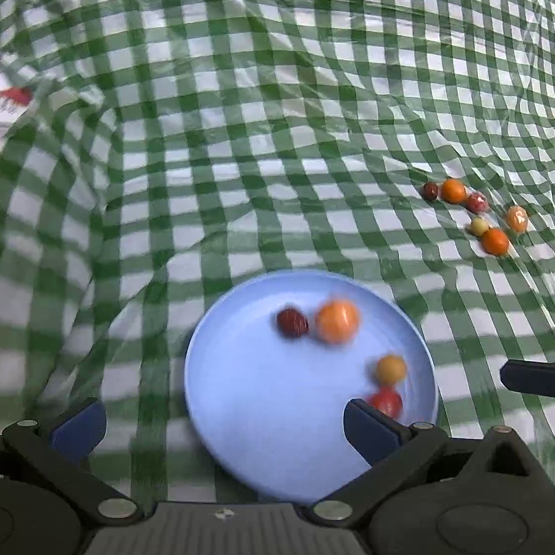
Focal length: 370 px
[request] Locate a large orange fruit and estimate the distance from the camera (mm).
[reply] (338, 320), 288 millimetres
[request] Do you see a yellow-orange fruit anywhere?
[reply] yes
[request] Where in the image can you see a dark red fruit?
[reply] (292, 322)
